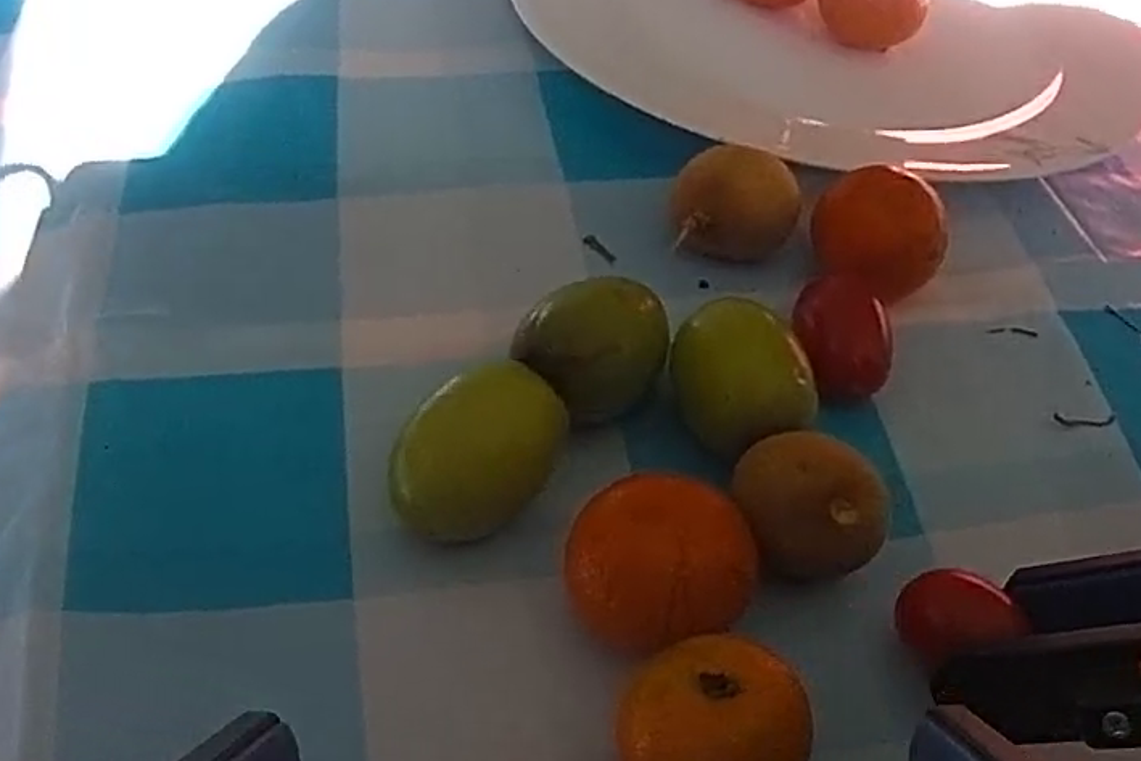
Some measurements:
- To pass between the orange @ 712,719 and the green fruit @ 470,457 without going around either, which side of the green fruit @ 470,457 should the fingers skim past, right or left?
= right
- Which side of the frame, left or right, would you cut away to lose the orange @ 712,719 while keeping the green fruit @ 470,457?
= right
